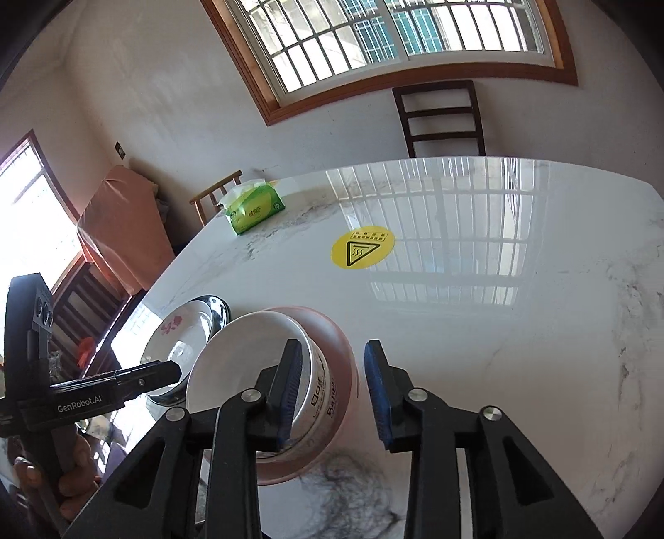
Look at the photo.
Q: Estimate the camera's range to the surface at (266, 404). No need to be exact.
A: 3in
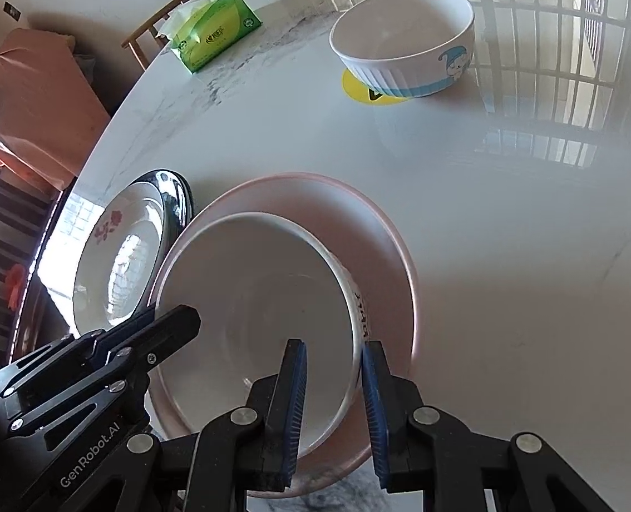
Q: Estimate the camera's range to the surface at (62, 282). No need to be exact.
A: 17in
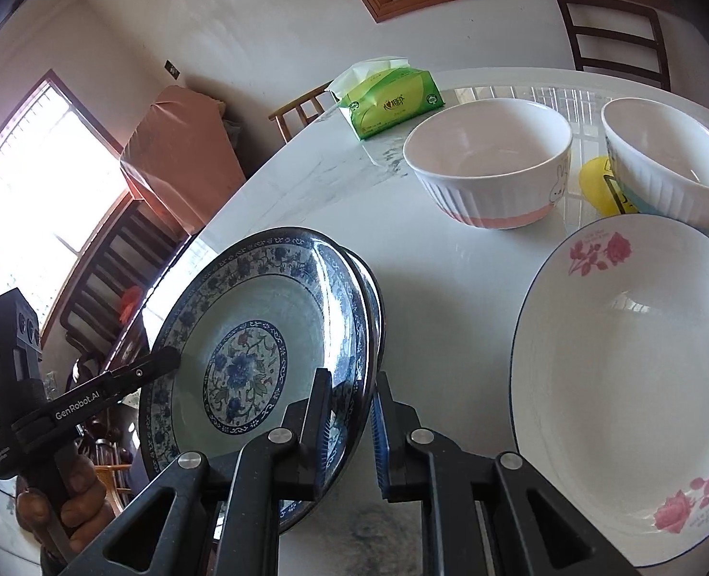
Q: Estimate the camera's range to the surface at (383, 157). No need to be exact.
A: 12in
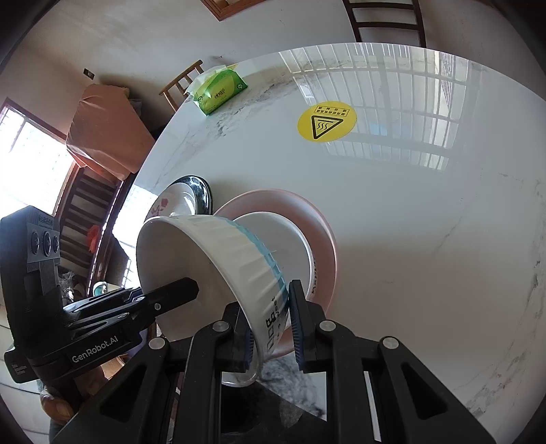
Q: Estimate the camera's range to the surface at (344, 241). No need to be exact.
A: 9in
